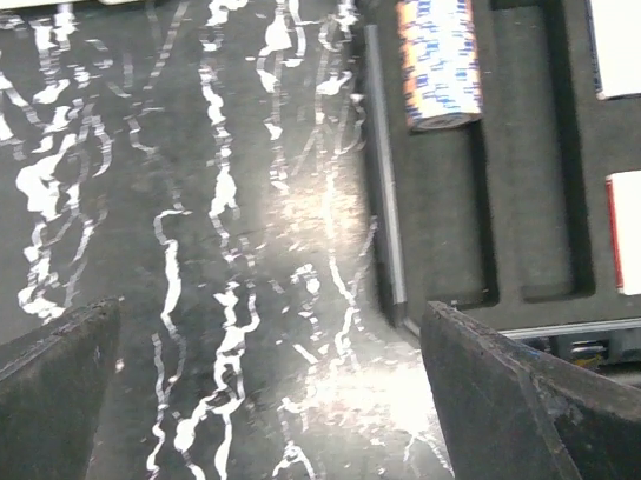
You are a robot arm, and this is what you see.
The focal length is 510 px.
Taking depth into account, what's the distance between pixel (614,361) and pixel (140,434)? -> Close to 29.4 cm.
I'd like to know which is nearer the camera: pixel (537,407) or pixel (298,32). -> Closer: pixel (537,407)
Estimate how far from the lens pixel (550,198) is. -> Estimated at 31.1 cm.
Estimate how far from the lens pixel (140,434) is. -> Estimated at 32.8 cm.
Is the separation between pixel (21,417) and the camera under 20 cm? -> Yes.
